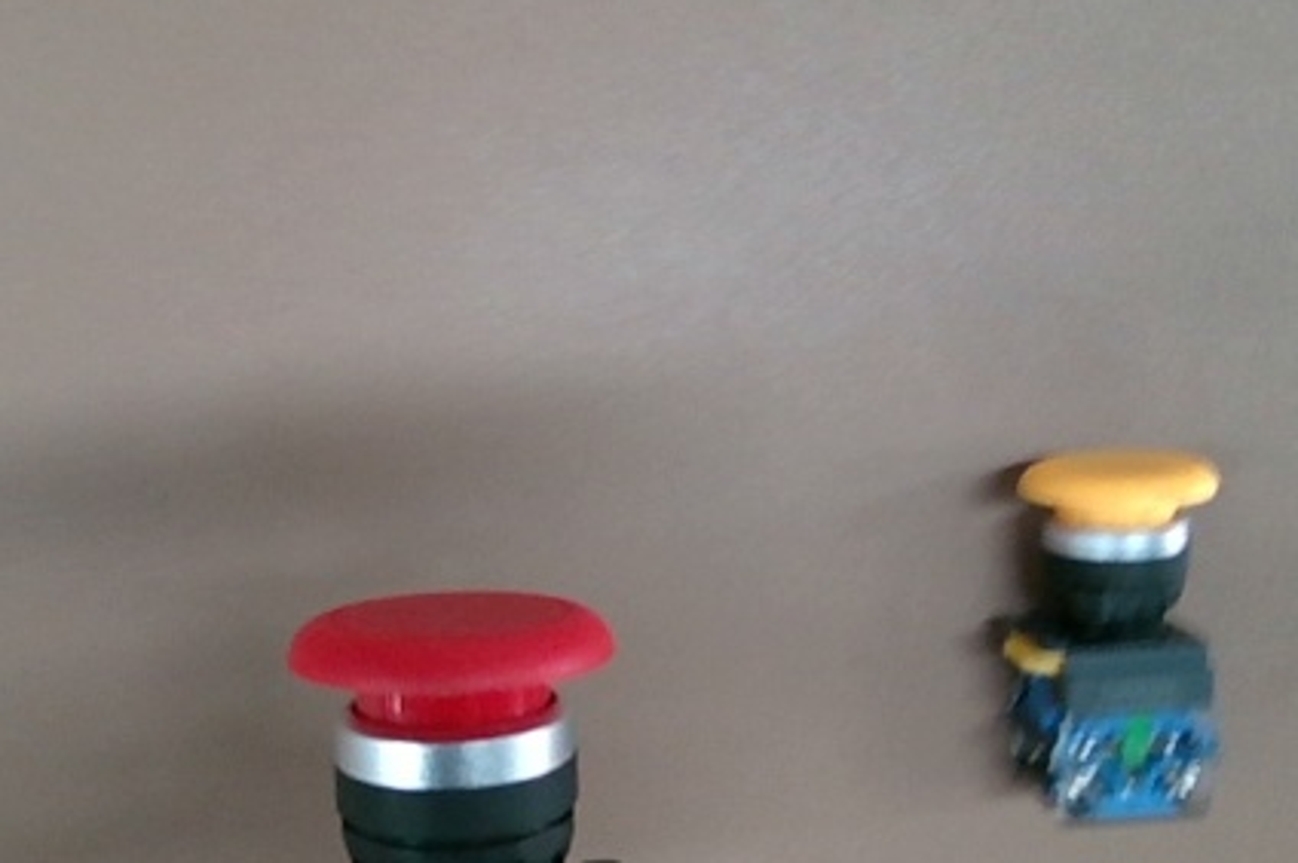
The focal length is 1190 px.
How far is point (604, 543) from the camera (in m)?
0.27
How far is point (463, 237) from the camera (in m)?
0.26
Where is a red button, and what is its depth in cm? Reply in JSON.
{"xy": [460, 662], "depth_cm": 13.7}
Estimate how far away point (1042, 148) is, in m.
0.26
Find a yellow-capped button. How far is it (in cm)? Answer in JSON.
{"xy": [1100, 491], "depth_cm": 24.5}
